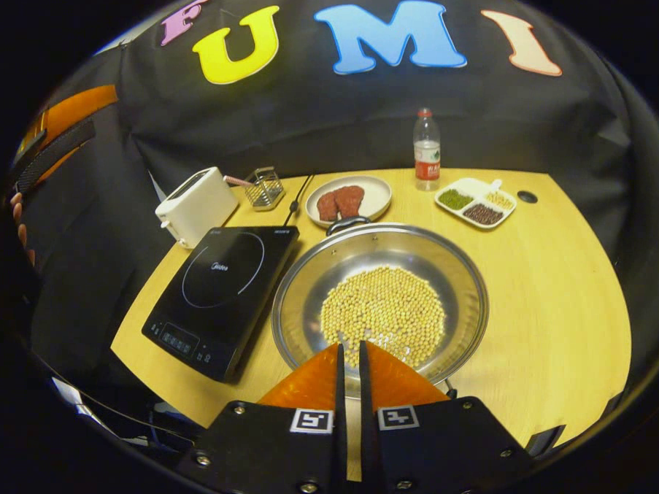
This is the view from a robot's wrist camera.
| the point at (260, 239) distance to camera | 0.454m |
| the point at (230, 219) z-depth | 0.654m |
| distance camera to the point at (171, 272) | 0.559m |
